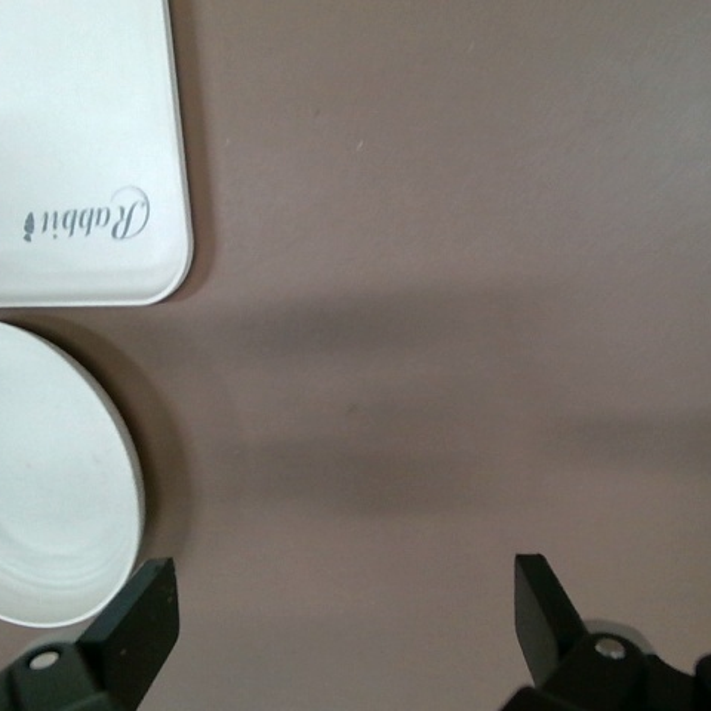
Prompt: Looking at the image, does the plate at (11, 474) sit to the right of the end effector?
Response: no

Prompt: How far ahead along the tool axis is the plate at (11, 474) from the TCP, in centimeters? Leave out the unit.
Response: 19.9

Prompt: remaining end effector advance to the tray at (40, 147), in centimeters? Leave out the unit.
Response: 16.5

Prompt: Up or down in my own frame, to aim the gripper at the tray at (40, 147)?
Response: up

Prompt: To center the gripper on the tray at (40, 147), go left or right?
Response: left

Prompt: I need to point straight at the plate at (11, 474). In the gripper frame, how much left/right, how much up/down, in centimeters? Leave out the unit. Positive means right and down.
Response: [-22.6, 3.8]

